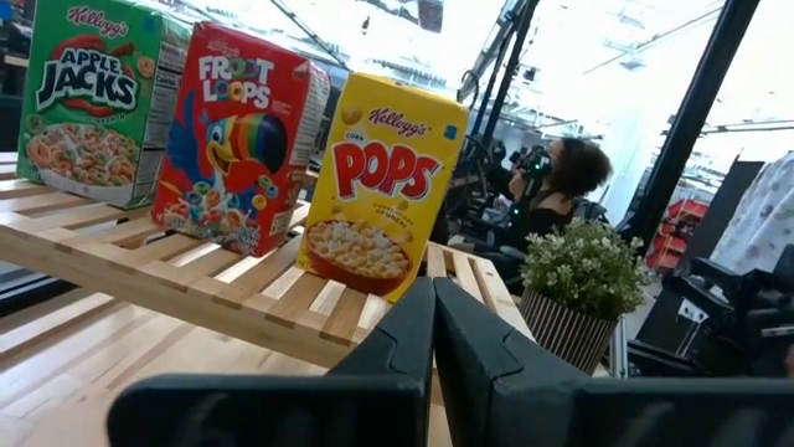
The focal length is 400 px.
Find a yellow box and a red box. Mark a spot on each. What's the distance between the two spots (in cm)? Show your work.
Yellow box: at (386, 186), depth ≈ 22.8 cm
Red box: at (242, 138), depth ≈ 22.3 cm
Gap in the image plane ≈ 8.4 cm
Depth gap = 22.8 - 22.3 = 0.5 cm
Distance = √(gap in the image plane² + depth gap²) = √(8.4² + 0.5²) = 8.4 cm
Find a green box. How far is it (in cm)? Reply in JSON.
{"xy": [87, 104], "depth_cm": 22.9}
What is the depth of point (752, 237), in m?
3.021
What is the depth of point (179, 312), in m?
0.194
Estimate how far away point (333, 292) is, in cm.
23.1
